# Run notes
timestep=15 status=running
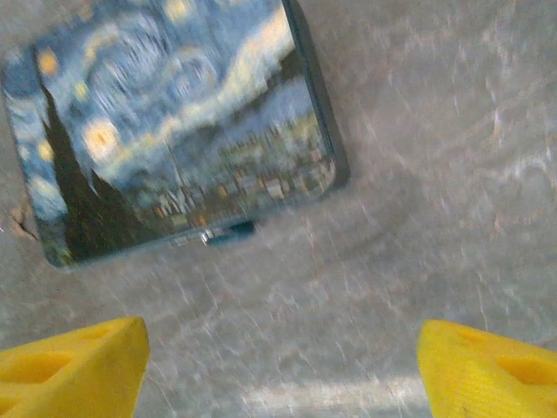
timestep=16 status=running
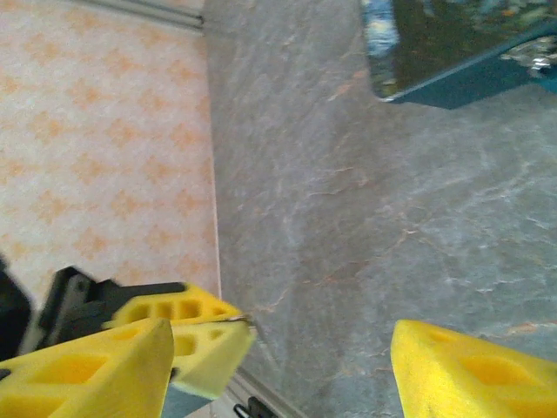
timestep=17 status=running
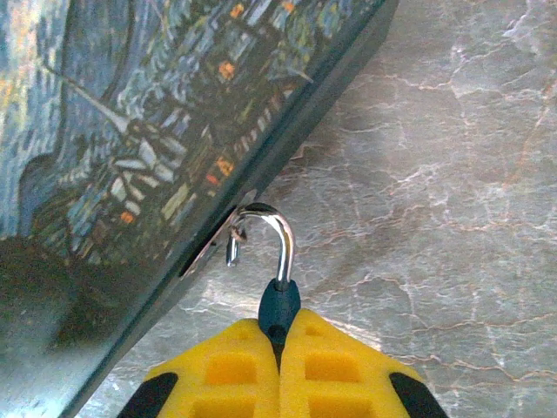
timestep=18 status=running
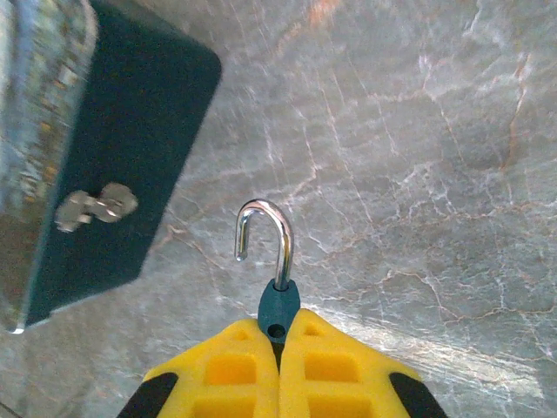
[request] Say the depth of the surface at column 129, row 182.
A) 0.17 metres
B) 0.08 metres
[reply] A
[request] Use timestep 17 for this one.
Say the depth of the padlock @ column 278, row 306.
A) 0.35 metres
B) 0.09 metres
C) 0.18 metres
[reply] B
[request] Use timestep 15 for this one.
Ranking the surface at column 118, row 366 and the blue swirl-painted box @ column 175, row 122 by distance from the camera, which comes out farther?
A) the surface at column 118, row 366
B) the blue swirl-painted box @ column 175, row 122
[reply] B
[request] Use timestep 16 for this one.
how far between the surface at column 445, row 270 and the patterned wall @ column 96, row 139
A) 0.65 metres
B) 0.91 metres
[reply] A
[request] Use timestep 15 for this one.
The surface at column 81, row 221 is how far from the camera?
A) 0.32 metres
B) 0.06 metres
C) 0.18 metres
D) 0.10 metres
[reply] C
